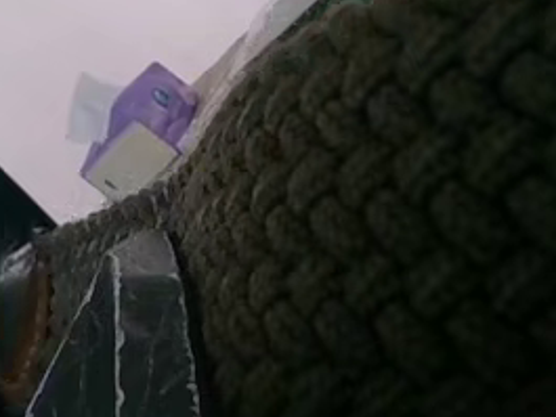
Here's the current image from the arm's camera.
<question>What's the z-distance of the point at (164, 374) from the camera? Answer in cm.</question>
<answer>7 cm</answer>
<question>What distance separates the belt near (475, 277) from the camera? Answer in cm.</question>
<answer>6 cm</answer>
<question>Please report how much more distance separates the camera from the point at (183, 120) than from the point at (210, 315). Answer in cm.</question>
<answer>76 cm</answer>
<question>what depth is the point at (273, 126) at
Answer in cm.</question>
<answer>8 cm</answer>
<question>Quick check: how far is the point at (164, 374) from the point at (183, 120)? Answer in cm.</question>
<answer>77 cm</answer>
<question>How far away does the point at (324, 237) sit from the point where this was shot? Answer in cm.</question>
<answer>7 cm</answer>
